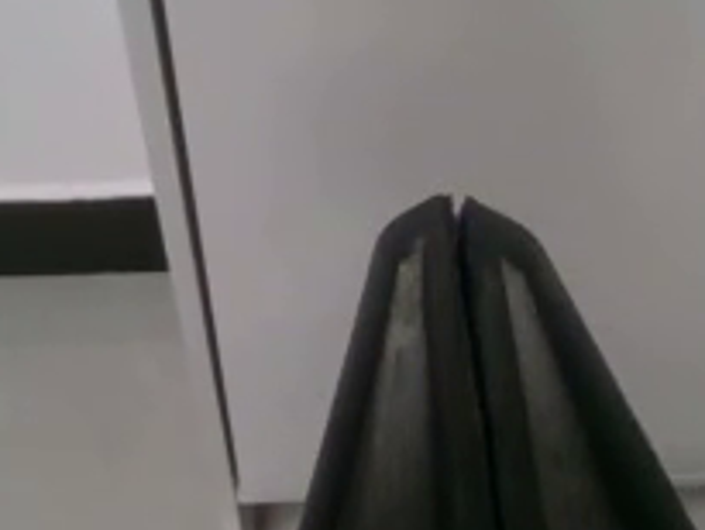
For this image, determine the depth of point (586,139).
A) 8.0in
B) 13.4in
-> B)
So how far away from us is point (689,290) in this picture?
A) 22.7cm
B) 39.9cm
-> B)
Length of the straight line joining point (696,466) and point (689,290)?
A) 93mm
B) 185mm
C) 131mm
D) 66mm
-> C)
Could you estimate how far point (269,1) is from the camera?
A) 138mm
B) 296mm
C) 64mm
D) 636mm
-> B)
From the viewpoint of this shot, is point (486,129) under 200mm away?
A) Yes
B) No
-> B)
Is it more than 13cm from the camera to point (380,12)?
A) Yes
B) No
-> A)
